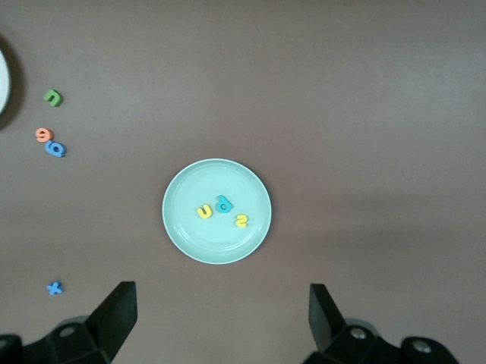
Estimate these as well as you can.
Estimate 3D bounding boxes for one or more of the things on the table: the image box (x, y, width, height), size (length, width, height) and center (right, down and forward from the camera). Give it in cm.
turquoise plate: [162, 159, 109, 105], [19.5, 19.4, 2.0], [-4.8, 5.6, 55.2] cm

